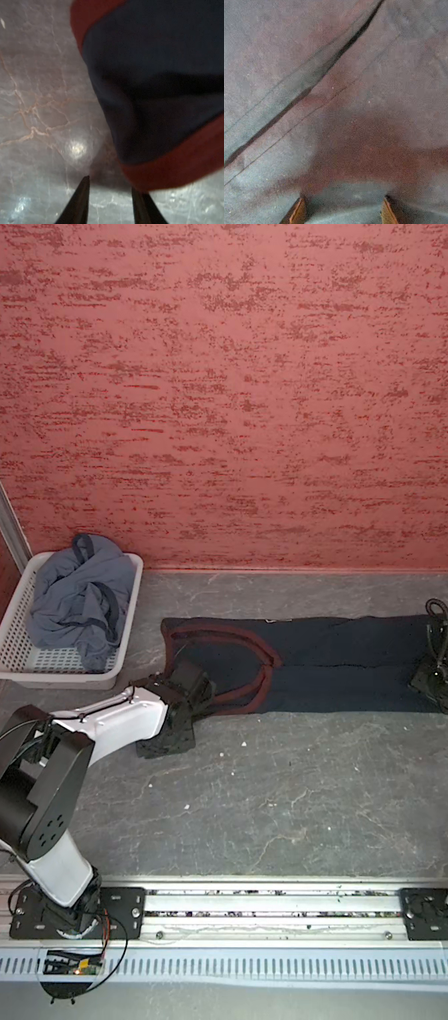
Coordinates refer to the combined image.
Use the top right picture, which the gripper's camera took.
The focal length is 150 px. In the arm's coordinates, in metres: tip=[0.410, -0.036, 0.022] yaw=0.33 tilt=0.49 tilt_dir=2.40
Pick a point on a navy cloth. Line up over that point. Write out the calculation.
Navy cloth: at (243, 81)
Where the gripper would land: (343, 206)
Offset right in the image ≈ -0.076 m
Offset up in the image ≈ 0.077 m
Image right, in the arm's axes = (cos(yaw), sin(yaw)) = (cos(0.33), sin(0.33)) = (0.946, 0.324)
Image up, in the arm's axes = (-sin(yaw), cos(yaw)) = (-0.324, 0.946)
Move = offset right · image right + offset up · image up = -0.076 · (0.946, 0.324) + 0.077 · (-0.324, 0.946) = (-0.097, 0.048) m
Goal = tip + move = (0.410, -0.036) + (-0.097, 0.048) = (0.313, 0.012) m
Distance to move = √((-0.097)² + 0.048²) = 0.108 m
Already lined up (within 0.02 m)? 0.108 ≥ 0.02, so no
